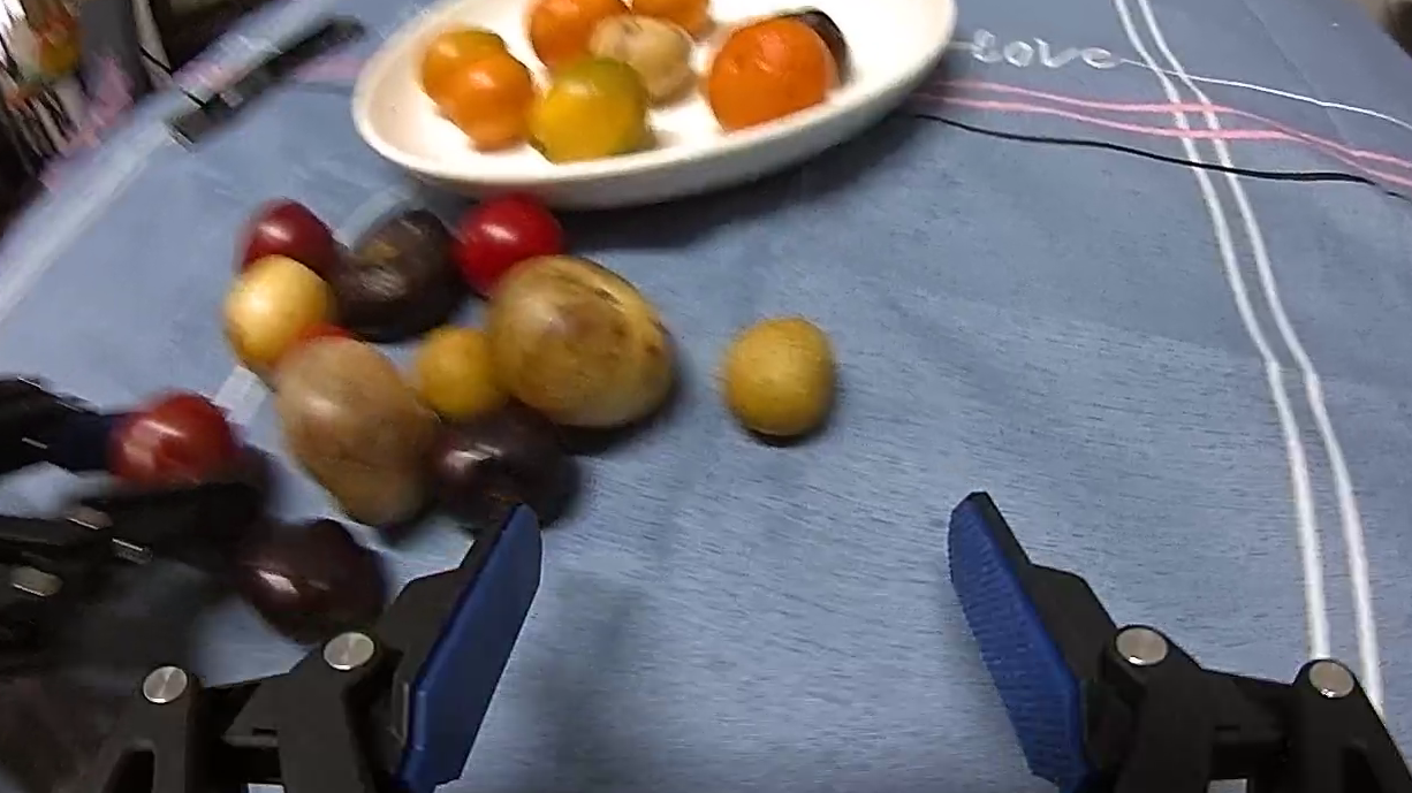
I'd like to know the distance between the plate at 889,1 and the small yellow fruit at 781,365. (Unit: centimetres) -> 21.5 cm
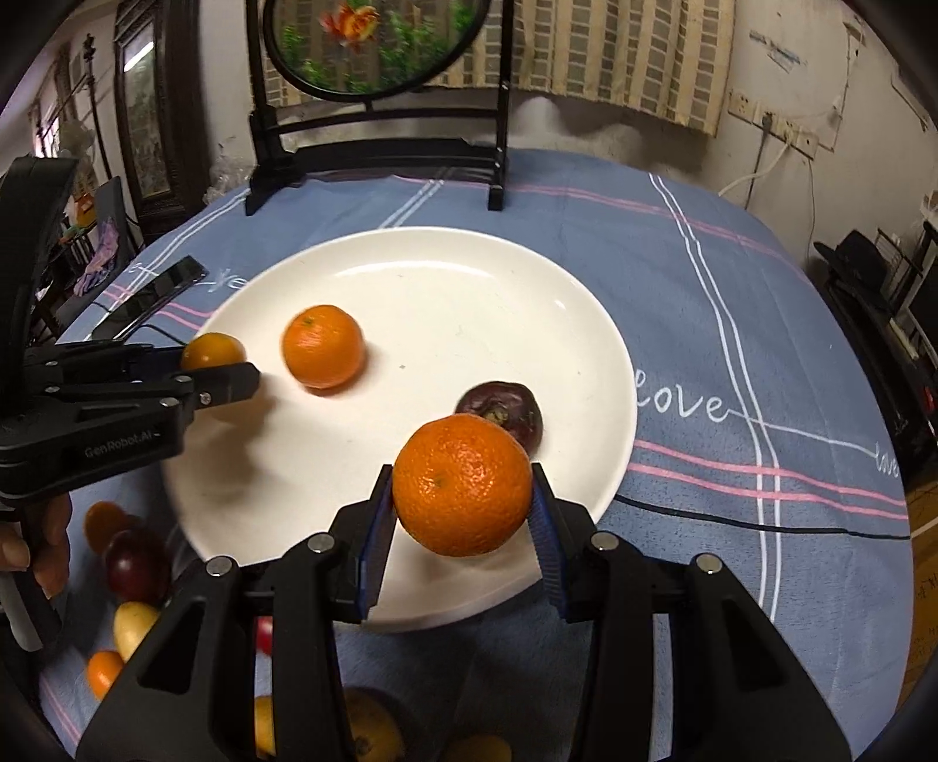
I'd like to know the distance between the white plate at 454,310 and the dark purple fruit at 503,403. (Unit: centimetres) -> 9.4 cm
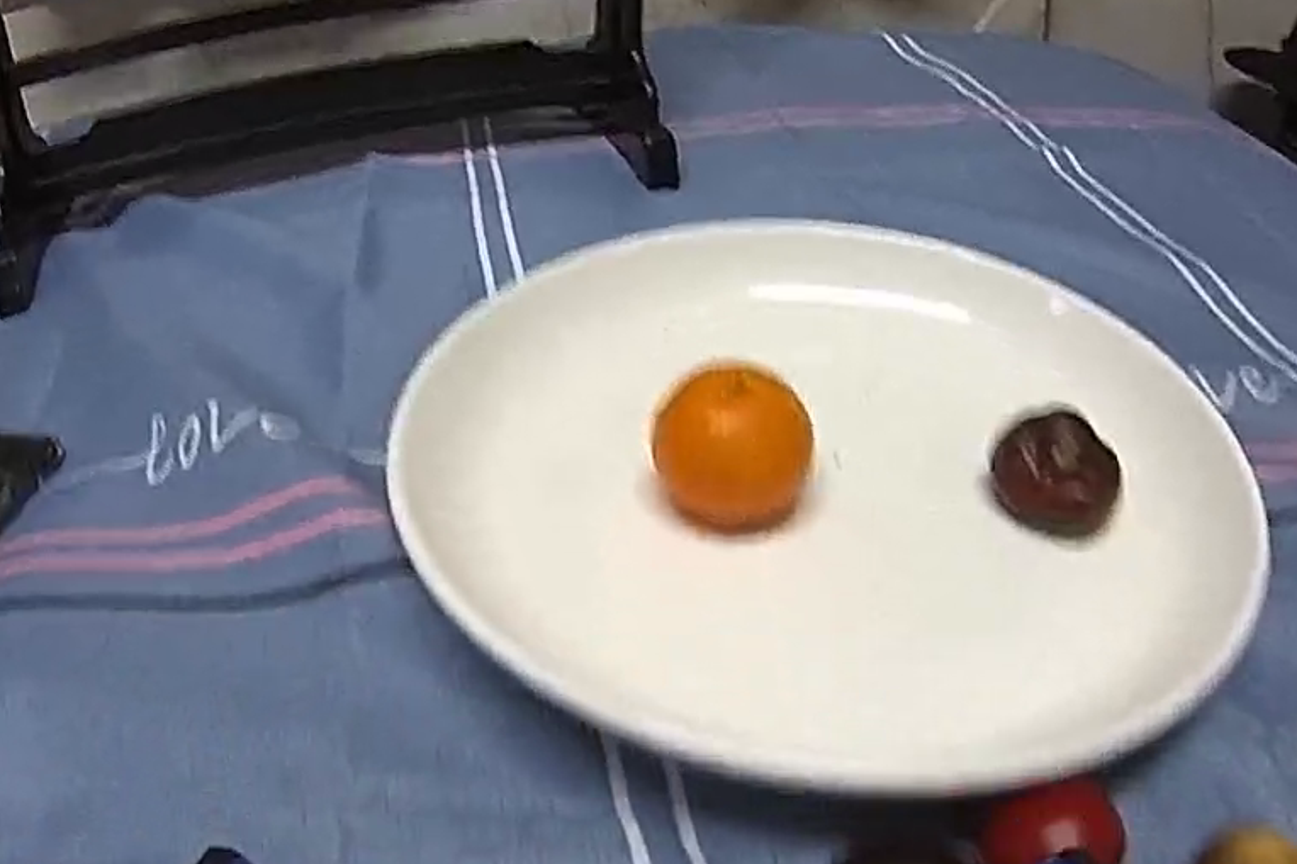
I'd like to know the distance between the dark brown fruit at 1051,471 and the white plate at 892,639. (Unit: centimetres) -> 7.5 cm
